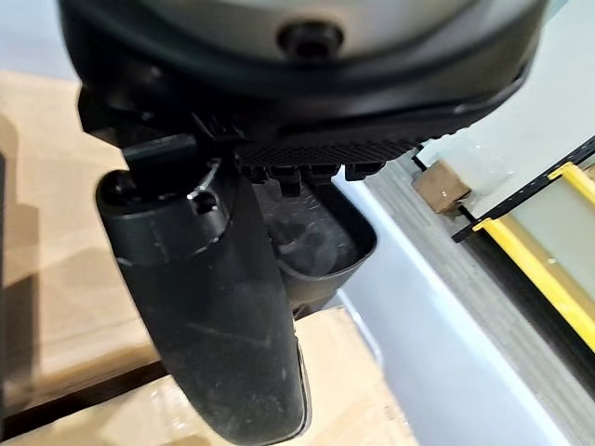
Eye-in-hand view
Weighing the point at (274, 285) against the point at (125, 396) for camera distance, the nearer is the point at (274, 285).
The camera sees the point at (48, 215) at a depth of nineteen centimetres.
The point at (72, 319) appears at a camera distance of fifteen centimetres.
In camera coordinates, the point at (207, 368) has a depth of seven centimetres.
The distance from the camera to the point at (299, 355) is nine centimetres.
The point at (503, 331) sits one hundred seven centimetres from the camera.
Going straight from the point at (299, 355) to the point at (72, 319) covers fourteen centimetres.
